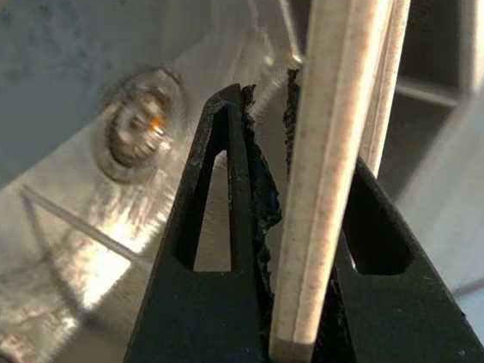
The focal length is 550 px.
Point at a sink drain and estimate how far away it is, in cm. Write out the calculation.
Position in the image: (142, 115)
Opposite edges: (106, 174), (171, 76)
Size in the image = √((171 − 106)² + (174 − 76)²) = 118 px
True size ≈ 11.3 cm
Distance from the camera = focal length × true size ÷ size in the image = 550 × 11.3 ÷ 118 = 52.7 cm
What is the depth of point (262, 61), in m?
0.647
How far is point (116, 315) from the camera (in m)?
0.535
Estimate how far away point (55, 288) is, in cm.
51.0
